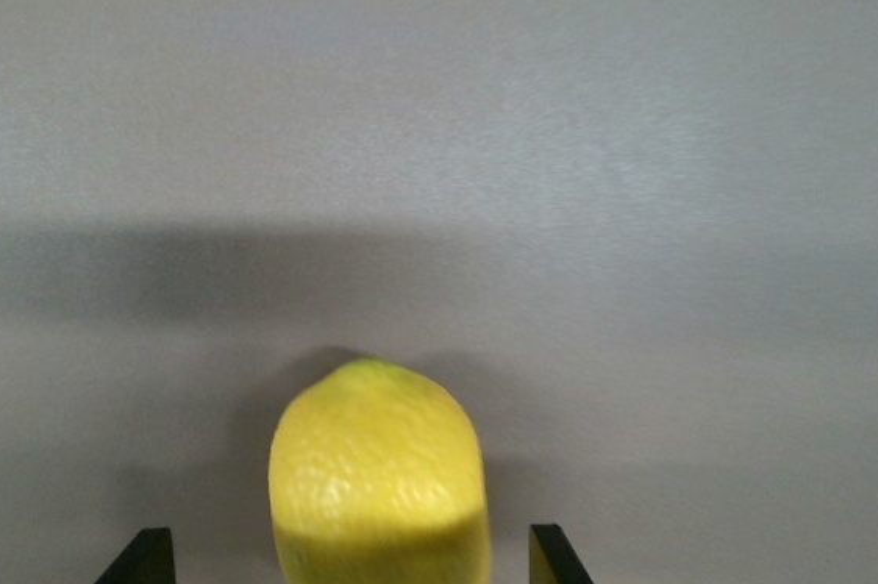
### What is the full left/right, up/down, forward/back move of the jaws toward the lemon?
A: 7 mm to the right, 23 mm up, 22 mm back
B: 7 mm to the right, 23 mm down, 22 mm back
A

